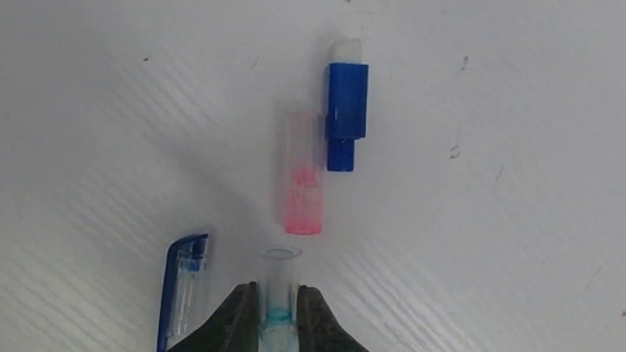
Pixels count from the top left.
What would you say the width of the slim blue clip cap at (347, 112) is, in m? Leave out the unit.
0.012
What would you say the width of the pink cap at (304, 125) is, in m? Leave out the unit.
0.012
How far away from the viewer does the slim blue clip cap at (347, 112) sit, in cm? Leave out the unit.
15.5
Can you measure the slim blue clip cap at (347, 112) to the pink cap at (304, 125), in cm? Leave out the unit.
1.4
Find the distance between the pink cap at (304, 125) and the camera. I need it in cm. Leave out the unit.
15.9
